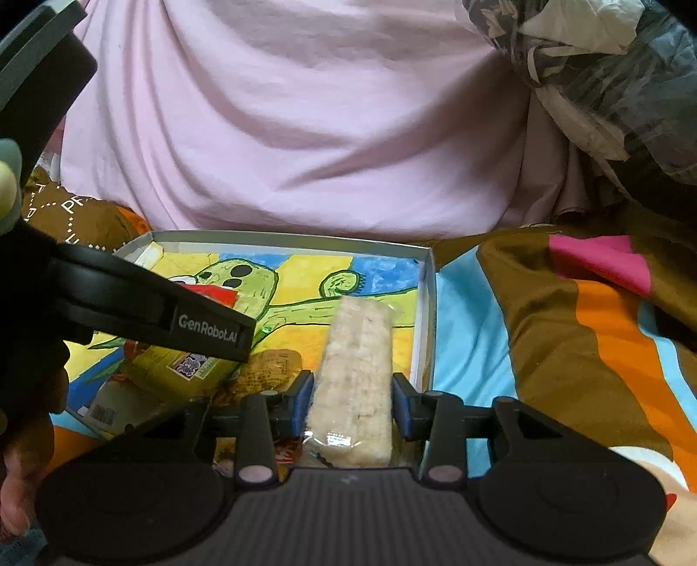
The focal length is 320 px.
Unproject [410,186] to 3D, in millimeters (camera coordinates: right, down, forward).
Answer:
(73, -144, 380)

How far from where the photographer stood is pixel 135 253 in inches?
13.38

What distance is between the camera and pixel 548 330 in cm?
18.3

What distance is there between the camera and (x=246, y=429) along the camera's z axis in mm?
72

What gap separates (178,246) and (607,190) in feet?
1.97

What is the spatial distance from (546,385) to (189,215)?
0.44m

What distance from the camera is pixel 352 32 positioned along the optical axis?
0.34 metres

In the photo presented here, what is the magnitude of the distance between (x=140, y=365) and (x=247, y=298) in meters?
0.13

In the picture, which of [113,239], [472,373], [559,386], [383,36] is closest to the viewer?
[559,386]

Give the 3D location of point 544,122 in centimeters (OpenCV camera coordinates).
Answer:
(27.6, -25.6, 34.8)

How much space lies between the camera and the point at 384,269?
0.30m

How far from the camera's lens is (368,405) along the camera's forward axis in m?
0.12

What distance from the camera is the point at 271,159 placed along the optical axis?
378 mm

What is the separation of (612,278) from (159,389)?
1.036ft

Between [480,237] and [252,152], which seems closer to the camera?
[480,237]

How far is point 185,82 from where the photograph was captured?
366 millimetres

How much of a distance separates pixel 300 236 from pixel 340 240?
0.04 meters

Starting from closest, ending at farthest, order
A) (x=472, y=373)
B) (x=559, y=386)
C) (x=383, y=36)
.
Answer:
(x=559, y=386), (x=472, y=373), (x=383, y=36)

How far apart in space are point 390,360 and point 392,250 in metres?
0.18

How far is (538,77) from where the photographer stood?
23.9 centimetres

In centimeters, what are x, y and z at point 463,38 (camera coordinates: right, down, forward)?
(16.3, -38.6, 33.2)

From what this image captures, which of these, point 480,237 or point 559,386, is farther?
point 480,237
